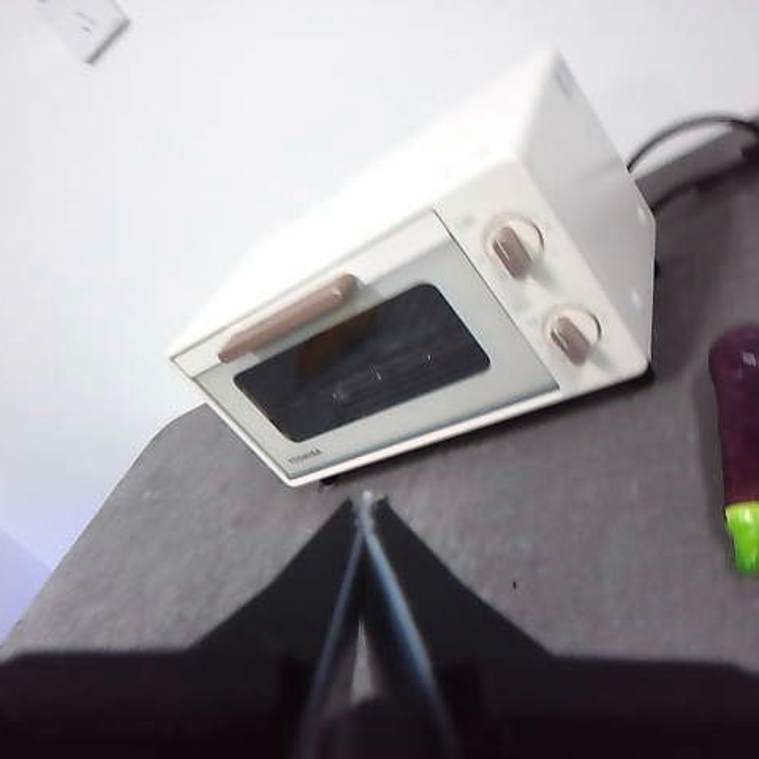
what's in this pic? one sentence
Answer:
A wrist-camera view of a white Toshiba toaster oven on a grey surface, with a purple and green eggplant-like object at the right edge and dark gripper fingers at the bottom.
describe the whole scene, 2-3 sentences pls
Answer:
The view is tilted and shows a white toaster oven with a brownish-pink handle and two knobs, its door shut, sitting on a grey surface against a white wall. A purple object with a green end, like an eggplant, is partly in view on the right. Dark gripper fingers reach in from the bottom, and a dark cable runs behind the oven.
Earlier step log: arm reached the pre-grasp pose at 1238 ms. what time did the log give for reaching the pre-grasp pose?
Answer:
The log gave 1238 ms.
Would the gripper have to move left or right to meet the eggplant at [753, 435]? Answer in JSON.
Answer:
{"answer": "right"}
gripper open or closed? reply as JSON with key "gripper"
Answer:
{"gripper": "closed"}
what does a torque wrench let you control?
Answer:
How tightly a fastener is turned
The distance from the gripper fingertips to the oven at [437, 302] is what in millimetres? No need to be exact. Answer in JSON.
Answer:
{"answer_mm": 374}
